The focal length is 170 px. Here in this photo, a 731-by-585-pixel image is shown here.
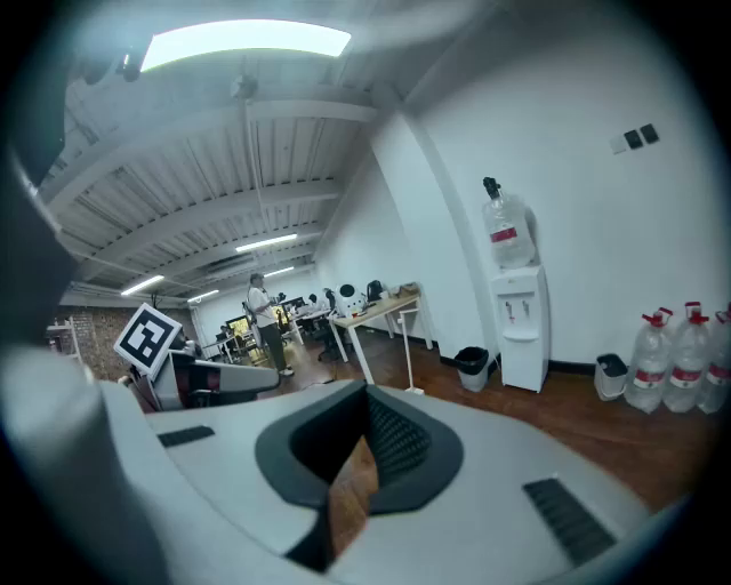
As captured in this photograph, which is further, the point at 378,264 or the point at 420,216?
the point at 378,264

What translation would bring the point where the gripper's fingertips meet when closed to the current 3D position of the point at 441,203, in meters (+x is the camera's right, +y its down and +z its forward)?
(0.599, -0.713, 1.066)

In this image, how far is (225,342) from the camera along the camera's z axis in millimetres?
4312

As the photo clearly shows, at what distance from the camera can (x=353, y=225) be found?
9.780ft

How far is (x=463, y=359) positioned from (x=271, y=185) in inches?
134.64

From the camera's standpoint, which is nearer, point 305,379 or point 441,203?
point 441,203

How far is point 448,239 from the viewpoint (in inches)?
48.41

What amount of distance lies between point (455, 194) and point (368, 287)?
1.848 metres

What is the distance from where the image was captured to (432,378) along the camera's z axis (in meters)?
1.474

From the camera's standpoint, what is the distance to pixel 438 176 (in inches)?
45.22

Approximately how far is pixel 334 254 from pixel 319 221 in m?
1.015

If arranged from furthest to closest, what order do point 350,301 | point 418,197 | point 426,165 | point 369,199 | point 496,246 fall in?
point 369,199, point 350,301, point 418,197, point 426,165, point 496,246

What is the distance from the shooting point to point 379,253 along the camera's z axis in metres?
2.522

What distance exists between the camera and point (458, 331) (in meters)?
1.380

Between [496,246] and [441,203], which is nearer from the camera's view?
[496,246]

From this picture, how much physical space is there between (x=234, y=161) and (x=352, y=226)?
209.1 cm

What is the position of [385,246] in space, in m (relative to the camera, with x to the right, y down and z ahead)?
(0.296, -0.611, 2.343)

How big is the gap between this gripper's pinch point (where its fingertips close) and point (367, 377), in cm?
178.2

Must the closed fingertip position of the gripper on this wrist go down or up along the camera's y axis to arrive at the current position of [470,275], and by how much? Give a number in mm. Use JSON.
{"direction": "up", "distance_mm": 157}

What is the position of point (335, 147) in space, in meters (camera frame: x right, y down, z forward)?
(-0.415, -2.031, 2.027)

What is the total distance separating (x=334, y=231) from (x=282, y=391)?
3.348 m

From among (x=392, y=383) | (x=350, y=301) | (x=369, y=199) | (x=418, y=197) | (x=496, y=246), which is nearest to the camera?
(x=496, y=246)

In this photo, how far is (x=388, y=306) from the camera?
183.7 centimetres

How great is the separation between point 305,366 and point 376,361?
1.345 meters

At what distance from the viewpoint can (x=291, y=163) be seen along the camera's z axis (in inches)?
80.83

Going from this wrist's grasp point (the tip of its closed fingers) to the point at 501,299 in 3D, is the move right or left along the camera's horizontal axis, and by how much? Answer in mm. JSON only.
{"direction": "right", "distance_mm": 888}

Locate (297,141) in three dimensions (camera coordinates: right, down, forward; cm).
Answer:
(-84.4, -188.4, 168.7)
